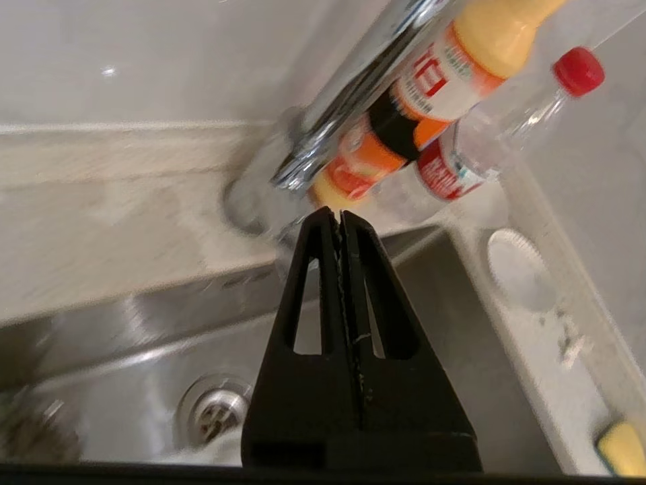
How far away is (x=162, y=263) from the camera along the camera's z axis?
32.7 cm

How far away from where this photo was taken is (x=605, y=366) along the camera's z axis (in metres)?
0.521

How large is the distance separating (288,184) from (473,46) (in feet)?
0.488

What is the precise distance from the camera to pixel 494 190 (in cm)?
56.5

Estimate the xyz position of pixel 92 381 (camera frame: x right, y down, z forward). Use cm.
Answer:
(-24.5, 14.7, 44.2)

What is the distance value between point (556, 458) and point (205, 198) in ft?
1.448

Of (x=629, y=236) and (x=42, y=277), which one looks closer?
(x=42, y=277)

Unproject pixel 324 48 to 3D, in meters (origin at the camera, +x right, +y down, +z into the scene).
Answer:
(-0.001, -0.135, 0.303)

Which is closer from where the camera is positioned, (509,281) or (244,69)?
(244,69)

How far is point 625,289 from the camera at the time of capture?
1.684 ft

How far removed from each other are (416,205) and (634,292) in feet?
0.928

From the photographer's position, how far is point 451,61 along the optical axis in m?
0.288

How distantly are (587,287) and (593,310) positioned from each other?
0.092ft

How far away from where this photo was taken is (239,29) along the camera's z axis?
10.02 inches

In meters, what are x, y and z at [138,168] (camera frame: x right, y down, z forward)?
(-0.140, -0.056, 0.318)

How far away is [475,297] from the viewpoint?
511 millimetres

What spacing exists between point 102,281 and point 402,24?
0.253 meters

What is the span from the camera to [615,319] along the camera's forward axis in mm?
519

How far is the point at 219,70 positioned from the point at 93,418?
36.4 centimetres

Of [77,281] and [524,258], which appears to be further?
[524,258]

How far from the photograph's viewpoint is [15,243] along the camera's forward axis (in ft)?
0.920
